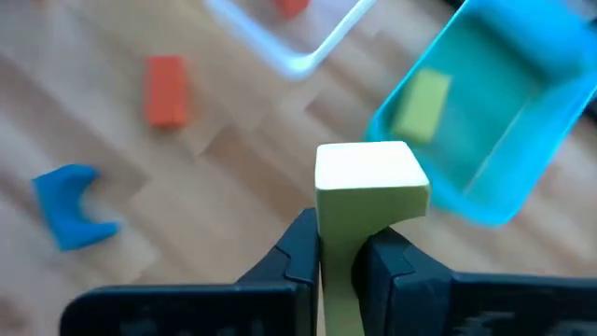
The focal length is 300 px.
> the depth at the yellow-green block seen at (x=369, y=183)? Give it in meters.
Roughly 0.079 meters.
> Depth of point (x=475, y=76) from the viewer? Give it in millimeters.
306 millimeters or so.
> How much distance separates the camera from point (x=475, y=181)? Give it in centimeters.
Approximately 29.1 centimeters.
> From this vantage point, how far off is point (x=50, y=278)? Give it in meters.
Depth: 0.247 meters.
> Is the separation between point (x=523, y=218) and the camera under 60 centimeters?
yes
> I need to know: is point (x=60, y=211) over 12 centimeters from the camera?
yes
